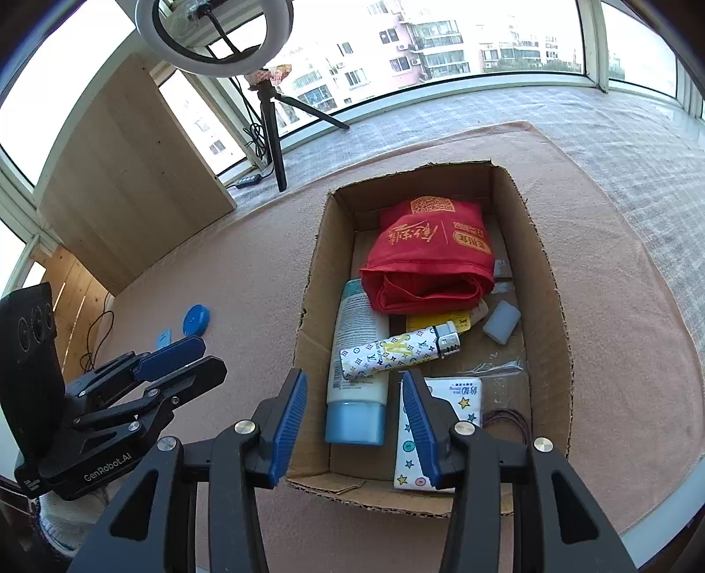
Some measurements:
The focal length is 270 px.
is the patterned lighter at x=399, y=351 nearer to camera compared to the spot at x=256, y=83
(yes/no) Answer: yes
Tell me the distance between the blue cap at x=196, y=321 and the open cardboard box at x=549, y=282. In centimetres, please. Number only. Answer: 39.0
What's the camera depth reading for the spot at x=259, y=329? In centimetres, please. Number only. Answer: 29.3
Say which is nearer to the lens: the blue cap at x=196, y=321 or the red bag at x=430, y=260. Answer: red bag
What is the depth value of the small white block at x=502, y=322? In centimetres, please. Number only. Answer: 18.5
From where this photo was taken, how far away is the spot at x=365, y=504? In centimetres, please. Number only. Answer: 12.0
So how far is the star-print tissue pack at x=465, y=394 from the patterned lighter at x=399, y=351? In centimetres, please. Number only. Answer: 5.2
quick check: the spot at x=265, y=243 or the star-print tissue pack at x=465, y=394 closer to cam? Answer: star-print tissue pack at x=465, y=394
